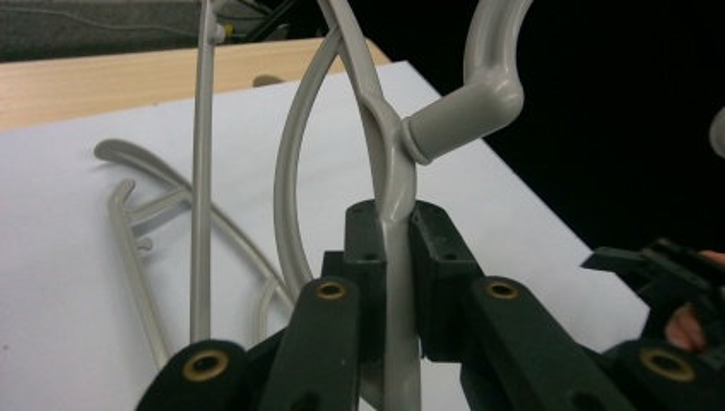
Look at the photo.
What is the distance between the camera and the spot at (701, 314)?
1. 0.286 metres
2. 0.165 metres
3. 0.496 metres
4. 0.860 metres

1.

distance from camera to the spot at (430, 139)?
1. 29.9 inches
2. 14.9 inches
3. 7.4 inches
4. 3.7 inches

4.

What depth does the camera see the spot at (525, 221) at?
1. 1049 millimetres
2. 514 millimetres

2.

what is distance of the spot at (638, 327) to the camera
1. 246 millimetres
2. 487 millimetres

2.

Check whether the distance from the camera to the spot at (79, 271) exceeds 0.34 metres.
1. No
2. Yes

1.

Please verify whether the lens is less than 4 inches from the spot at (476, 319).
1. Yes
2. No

1.

